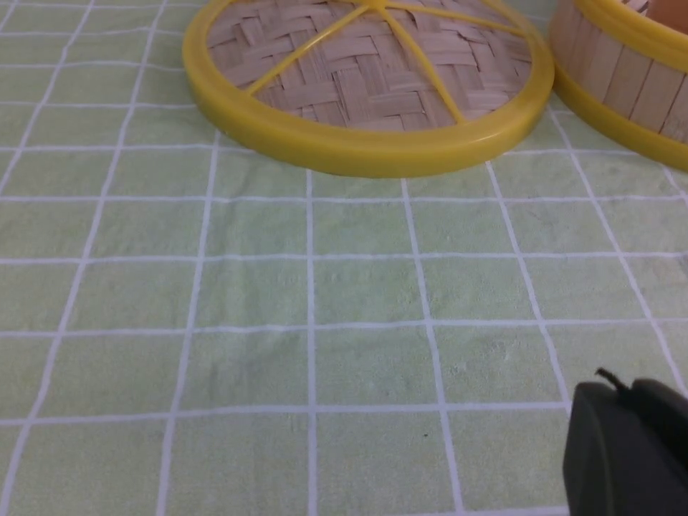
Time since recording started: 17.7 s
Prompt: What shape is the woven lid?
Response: Round, like a disc.

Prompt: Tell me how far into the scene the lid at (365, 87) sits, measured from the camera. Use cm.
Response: Estimated at 35.5 centimetres.

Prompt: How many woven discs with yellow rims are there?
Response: There is one woven disc with a yellow rim.

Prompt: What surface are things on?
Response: They are on a pale green cloth with a grid of white lines.

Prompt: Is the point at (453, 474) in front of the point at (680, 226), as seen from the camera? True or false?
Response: True.

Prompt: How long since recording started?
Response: It has been 17.7 s since recording started.

